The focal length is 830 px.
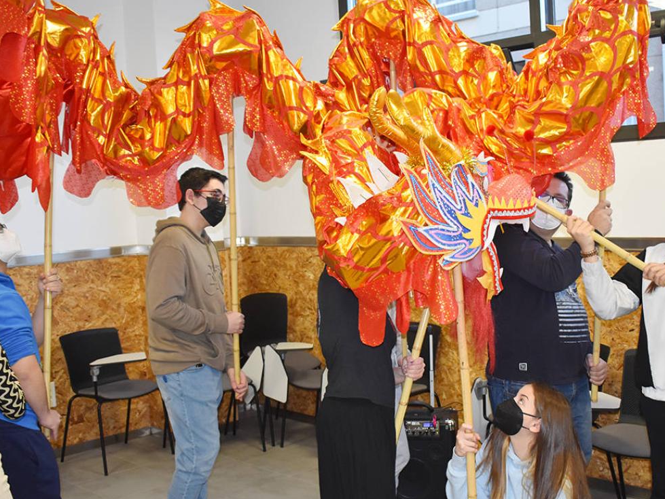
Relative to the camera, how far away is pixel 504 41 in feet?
15.4

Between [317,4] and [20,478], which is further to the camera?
[317,4]

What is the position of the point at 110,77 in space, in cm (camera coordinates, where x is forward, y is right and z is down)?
(234, -62, -48)

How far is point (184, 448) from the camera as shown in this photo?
3.38 metres

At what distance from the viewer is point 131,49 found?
5.64 m

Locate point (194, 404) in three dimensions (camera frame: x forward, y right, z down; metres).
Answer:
(3.43, -0.56, 0.64)

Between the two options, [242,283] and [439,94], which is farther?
[242,283]

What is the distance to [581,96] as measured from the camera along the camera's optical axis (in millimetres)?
1858

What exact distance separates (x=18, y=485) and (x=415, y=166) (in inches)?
69.4

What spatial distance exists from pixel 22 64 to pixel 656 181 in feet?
9.94

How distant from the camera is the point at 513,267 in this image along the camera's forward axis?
8.60ft

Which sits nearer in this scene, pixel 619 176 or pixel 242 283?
pixel 619 176

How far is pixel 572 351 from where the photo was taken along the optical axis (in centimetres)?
278

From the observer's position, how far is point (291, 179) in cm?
594

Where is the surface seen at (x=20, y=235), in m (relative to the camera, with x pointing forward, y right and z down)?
(5.24, -1.94, -0.09)

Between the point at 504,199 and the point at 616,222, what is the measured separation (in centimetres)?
249

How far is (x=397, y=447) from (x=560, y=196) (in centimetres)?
99

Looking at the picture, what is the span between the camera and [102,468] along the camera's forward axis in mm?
5154

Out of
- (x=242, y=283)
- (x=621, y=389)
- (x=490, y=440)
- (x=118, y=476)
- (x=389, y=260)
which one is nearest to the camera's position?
(x=389, y=260)

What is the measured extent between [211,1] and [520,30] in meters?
2.84

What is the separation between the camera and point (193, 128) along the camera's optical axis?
233 centimetres

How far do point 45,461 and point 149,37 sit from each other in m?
3.47

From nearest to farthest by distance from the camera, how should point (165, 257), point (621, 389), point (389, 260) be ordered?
point (389, 260) → point (165, 257) → point (621, 389)
